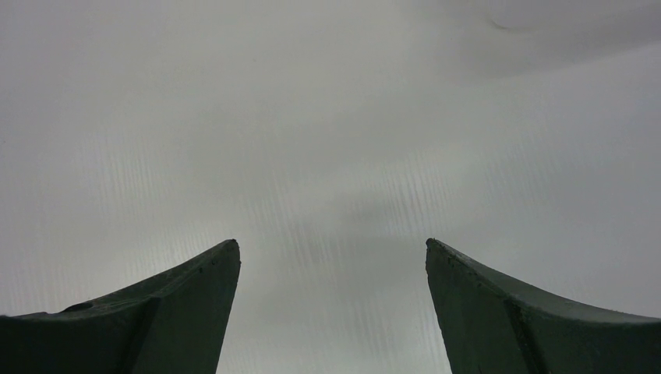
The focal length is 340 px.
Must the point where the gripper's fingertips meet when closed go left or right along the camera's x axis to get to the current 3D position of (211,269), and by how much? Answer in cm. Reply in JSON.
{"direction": "left", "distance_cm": 4.0}

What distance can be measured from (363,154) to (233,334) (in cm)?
16.7

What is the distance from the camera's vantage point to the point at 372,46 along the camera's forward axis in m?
0.264

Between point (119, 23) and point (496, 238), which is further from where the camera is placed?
point (119, 23)

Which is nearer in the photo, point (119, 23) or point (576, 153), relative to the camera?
point (576, 153)

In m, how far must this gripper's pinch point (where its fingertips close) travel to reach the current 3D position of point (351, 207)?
0.108

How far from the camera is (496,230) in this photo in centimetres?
24.7

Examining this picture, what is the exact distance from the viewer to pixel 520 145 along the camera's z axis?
0.824ft

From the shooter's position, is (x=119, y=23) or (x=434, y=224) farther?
(x=119, y=23)

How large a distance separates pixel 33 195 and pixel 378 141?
281 mm

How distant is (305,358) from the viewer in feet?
0.812

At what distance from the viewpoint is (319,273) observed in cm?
25.2

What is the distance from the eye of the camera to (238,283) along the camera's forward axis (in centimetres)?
25.5

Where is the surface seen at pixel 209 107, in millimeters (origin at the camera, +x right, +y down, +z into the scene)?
(-101, -67, 268)

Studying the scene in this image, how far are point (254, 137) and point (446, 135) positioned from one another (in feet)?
0.482

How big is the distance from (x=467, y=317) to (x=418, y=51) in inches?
8.56

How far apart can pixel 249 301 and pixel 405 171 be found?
152 millimetres

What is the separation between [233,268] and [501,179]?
203mm

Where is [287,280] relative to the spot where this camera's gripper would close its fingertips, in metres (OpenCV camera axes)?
(-0.035, 0.040, 0.105)

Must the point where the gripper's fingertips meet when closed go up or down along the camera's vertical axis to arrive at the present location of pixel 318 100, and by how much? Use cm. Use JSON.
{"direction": "up", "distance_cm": 9.7}

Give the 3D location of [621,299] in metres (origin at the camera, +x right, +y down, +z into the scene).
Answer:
(0.203, 0.077, 0.238)

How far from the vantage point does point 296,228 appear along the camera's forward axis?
0.839ft

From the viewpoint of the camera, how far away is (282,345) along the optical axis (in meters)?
0.249

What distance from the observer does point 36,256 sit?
10.47 inches

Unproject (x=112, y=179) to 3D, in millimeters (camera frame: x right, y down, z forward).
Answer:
(-179, -10, 268)
